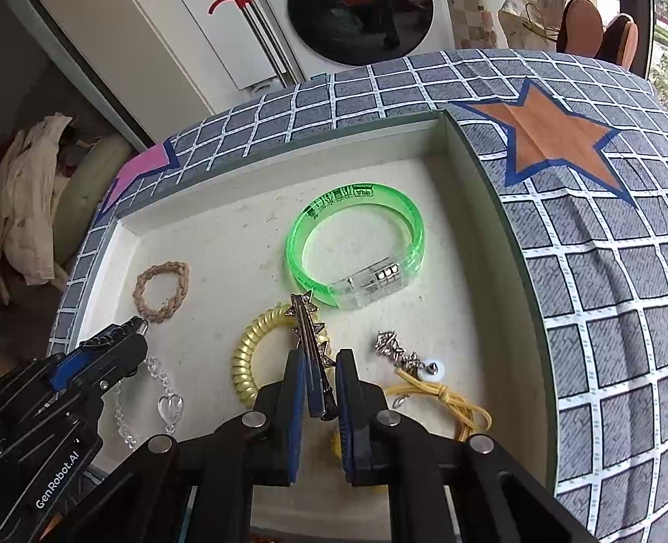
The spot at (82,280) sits 10.7 inches from the camera.
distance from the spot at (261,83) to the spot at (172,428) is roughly 48.9 inches
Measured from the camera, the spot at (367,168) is 7.8 inches away.
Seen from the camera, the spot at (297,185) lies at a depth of 8.2 inches.
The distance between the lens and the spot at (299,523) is 4.1 inches.
